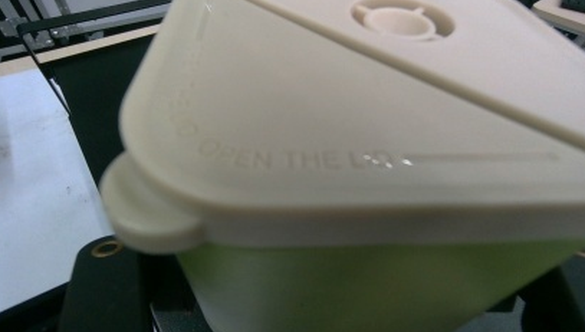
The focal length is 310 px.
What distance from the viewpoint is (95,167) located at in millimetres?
187

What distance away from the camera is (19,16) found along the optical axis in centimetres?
143.8

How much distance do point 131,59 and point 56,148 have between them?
8.17 inches

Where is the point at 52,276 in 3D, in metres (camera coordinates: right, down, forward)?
(-0.221, 0.102, 0.283)

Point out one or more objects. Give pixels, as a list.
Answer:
- cream lid (388, 101)

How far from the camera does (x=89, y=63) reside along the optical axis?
0.848 feet

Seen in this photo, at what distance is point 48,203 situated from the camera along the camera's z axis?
1.092 feet

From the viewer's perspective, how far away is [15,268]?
0.941ft

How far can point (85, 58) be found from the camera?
0.863 ft

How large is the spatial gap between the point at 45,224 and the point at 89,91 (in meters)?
0.174

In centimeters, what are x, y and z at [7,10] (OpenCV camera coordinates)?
(-129.6, -70.8, 140.6)

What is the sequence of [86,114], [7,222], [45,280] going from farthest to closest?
[7,222] → [45,280] → [86,114]

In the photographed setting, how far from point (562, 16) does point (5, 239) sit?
1143 millimetres

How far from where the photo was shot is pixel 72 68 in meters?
0.254

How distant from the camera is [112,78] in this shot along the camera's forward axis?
24.7 cm

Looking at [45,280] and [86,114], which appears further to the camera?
[45,280]
